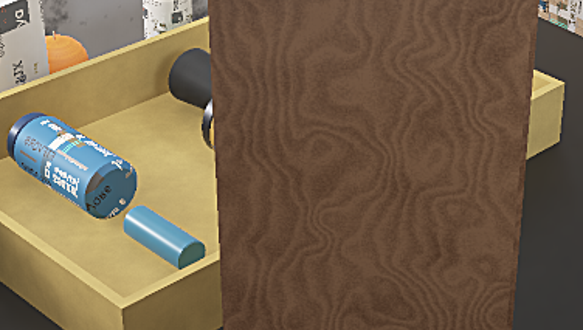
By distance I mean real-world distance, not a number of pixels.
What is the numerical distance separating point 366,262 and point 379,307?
0.032m

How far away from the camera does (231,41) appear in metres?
0.743

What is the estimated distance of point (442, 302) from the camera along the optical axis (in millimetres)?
811

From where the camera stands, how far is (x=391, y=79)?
742mm

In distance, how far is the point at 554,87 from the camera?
1.551m

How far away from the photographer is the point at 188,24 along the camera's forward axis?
5.564ft

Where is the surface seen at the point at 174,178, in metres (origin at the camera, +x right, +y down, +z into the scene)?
(-0.124, 0.015, 1.534)

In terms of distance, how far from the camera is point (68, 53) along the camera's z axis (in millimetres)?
1667

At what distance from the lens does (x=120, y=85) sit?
164.8 cm

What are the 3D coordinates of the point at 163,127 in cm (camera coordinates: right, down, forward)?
(-14.4, -4.2, 163.0)

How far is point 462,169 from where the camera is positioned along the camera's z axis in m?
0.764

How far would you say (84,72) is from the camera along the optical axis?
1605mm

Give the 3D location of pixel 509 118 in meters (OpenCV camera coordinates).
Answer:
(0.115, -0.025, 0.744)
